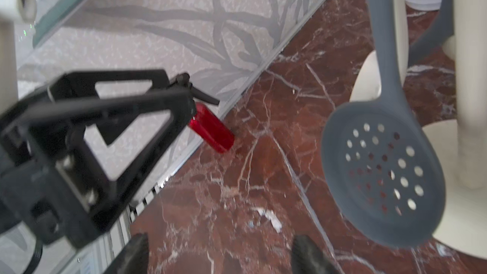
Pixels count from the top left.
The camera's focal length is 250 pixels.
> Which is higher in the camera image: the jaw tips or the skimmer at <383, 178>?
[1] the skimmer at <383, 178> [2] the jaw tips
[1]
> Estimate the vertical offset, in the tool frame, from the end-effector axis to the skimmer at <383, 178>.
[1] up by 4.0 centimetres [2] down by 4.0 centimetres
[2]
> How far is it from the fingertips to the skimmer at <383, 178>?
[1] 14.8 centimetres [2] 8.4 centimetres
[1]
